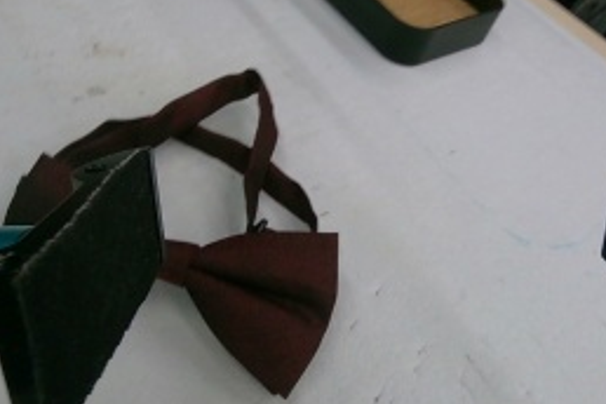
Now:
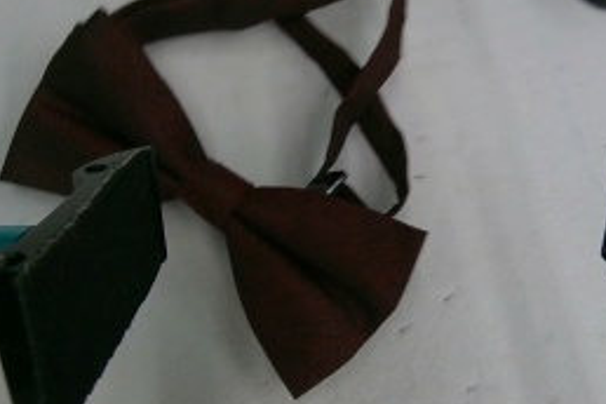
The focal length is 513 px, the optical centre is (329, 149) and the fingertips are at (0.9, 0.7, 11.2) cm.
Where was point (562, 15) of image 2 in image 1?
[385, 77]
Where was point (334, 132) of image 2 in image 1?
[248, 196]
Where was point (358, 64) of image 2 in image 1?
[248, 146]
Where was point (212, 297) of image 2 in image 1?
[191, 352]
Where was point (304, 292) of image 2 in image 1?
[262, 308]
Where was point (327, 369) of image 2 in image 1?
[301, 364]
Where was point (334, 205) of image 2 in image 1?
[265, 236]
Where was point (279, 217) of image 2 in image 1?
[227, 255]
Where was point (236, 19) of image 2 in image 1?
[147, 141]
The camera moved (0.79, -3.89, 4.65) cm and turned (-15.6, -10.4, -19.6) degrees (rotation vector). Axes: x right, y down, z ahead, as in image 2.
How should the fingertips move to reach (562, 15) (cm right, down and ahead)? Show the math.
Match in image 1: (385, 77)
Lens distortion: small
Without the rotation = (385, 77) rotated by (15.6, 10.4, 19.6) degrees = (539, -35)
Shift in y = -35 - 15 = -50 px
Pixels from centre = -35 - 149 = -184 px
Depth = (focal length * move down - pixels from centre * move ahead) / shift = (513 * (-3.89) - (-184) * 4.65) / (-50) = (-1995.57 - (-855.6)) / (-50) = -1139.97 / (-50) = 22.8 cm
Right of the camera ~ 10.5 cm
Down from the camera ~ -6.0 cm
From the fingertips = (right, down, depth) - fingertips = (10.5, -6.0, 22.8) - (0.9, 0.7, 11.2) = (9.6, -6.7, 11.6) cm
Between the fingers? no
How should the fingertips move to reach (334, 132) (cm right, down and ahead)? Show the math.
Match in image 1: (248, 196)
Lens distortion: small
Without the rotation = (248, 196) rotated by (15.6, 10.4, 19.6) degrees = (353, 43)
Shift in y = 43 - 132 = -89 px
Pixels from centre = 43 - 149 = -106 px
Depth = (focal length * move down - pixels from centre * move ahead) / shift = (513 * (-3.89) - (-106) * 4.65) / (-89) = (-1995.57 - (-492.9)) / (-89) = -1502.67 / (-89) = 16.9 cm
Right of the camera = (x - centre x) * depth / focal length = (334 - 329) * 16.9 / 513 = 0.2 cm
Down from the camera = (y - centre y) * depth / focal length = (132 - 149) * 16.9 / 513 = -0.6 cm
From the fingertips = (right, down, depth) - fingertips = (0.2, -0.6, 16.9) - (0.9, 0.7, 11.2) = (-0.7, -1.3, 5.7) cm
Between the fingers? no
